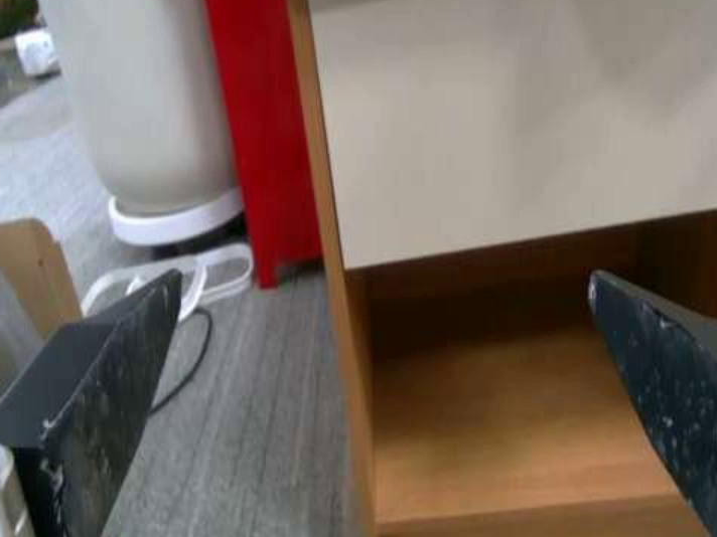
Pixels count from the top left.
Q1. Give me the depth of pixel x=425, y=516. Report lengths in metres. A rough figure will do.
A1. Approximately 0.45 m.

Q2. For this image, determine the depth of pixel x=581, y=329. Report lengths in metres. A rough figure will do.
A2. 0.61 m.

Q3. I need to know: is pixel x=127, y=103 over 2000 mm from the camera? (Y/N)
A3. N

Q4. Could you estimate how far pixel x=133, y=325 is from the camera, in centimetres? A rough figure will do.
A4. I'd estimate 10 cm.

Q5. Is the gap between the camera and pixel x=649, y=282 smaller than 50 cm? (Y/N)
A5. N

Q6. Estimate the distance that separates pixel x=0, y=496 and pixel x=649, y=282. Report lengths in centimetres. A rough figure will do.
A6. Close to 75 cm.

